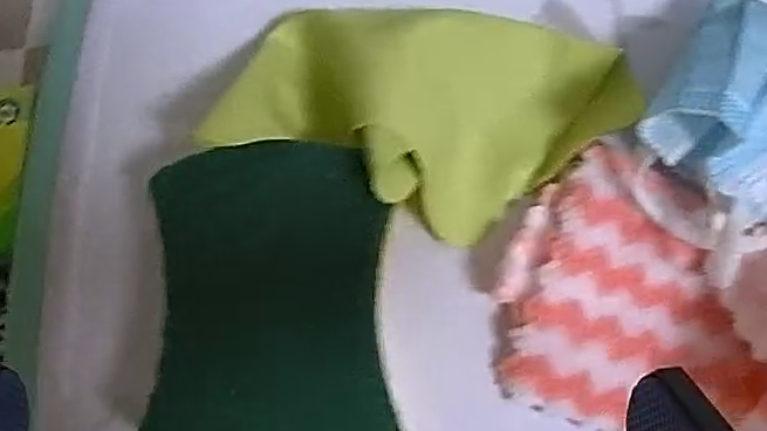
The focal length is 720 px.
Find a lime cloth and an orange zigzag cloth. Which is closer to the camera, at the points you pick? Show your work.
Lime cloth: at (424, 91), depth ≈ 21.2 cm
Orange zigzag cloth: at (719, 328), depth ≈ 18.7 cm
Depths: 18.7 < 21.2
Closer to the camera: orange zigzag cloth
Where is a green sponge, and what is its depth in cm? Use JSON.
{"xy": [268, 316], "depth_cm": 18.7}
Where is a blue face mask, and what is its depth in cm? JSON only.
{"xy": [752, 103], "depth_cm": 19.3}
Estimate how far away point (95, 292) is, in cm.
22.6
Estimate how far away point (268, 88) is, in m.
0.222
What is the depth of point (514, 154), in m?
0.225
